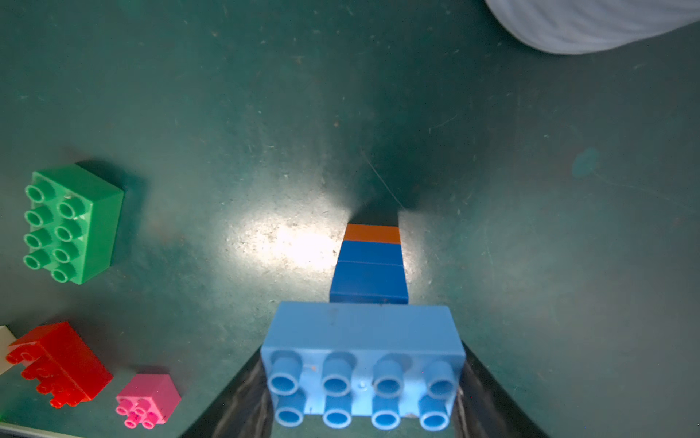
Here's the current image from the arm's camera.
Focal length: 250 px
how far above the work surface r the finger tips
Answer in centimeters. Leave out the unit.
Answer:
7.0
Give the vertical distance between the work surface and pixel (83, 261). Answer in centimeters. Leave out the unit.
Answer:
1.9
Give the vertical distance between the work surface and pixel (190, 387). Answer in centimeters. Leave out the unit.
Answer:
0.0
